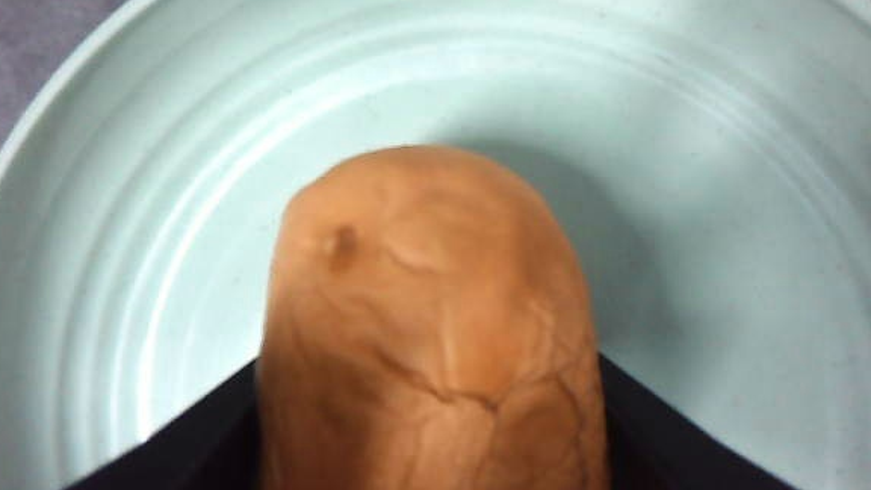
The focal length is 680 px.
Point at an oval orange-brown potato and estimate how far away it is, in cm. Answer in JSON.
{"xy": [431, 401], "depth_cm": 7.9}
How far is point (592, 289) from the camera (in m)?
0.128
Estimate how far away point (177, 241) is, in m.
0.142
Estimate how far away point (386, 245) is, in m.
0.088
